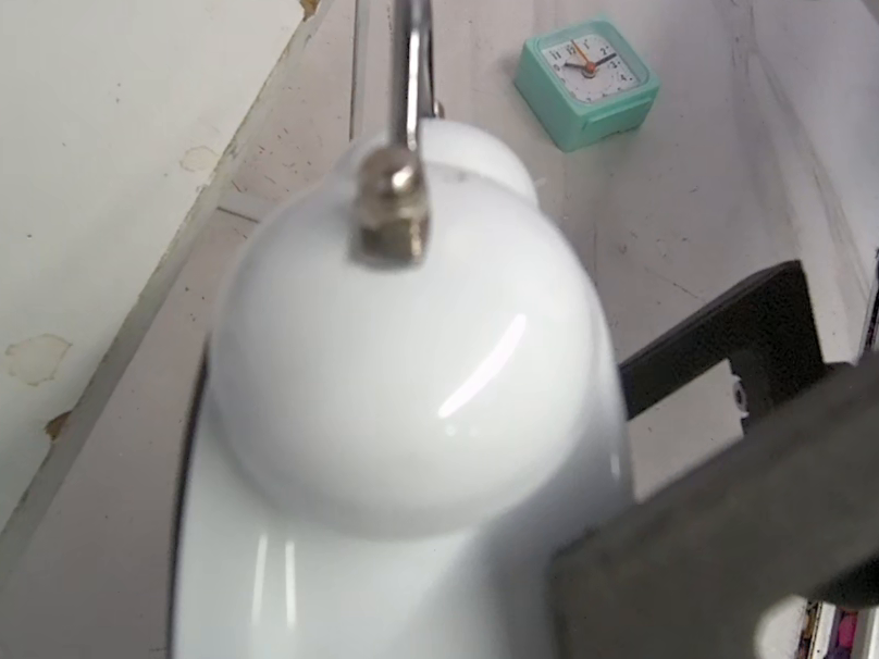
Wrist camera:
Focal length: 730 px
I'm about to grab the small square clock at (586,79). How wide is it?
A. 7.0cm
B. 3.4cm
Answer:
A
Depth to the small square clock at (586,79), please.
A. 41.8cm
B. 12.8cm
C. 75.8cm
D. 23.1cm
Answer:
A
